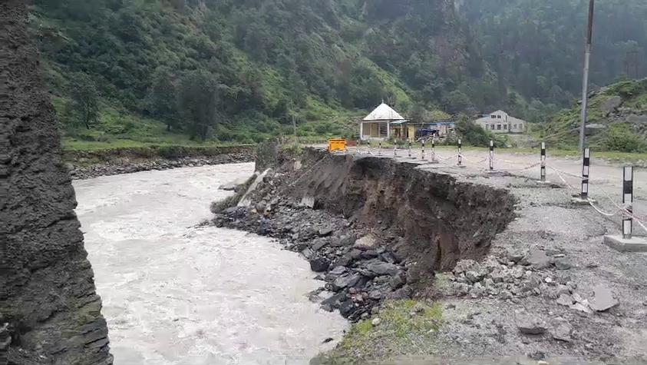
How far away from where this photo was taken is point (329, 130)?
68.1m

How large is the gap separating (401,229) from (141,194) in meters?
22.9

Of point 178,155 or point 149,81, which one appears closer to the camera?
point 178,155

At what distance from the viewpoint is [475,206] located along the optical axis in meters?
11.2

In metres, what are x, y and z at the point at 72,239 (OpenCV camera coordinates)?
(-2.60, 0.59, 5.14)

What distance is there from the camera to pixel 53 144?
5.17m

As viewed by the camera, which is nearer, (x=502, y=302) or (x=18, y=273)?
(x=18, y=273)

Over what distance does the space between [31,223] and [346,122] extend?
72262 mm

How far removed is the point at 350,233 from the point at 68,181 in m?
13.8

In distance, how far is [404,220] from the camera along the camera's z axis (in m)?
15.7

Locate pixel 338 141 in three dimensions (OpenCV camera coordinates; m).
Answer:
(0.83, -2.21, 26.98)

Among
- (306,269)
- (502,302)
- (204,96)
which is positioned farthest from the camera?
(204,96)

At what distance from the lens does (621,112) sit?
30.1 metres

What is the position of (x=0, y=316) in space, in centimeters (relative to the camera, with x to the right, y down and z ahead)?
(-278, 115, 427)

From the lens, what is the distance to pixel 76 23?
50.8 ft

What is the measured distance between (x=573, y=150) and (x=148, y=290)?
2025 centimetres

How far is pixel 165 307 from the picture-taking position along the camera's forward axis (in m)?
12.9

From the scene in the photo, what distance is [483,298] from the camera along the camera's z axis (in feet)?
19.6

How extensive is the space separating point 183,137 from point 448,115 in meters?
40.1

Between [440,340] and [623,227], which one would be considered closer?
[440,340]

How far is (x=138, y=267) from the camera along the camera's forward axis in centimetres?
1659

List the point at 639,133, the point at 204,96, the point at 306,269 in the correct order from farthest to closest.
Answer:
the point at 204,96, the point at 639,133, the point at 306,269

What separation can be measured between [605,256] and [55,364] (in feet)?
22.2
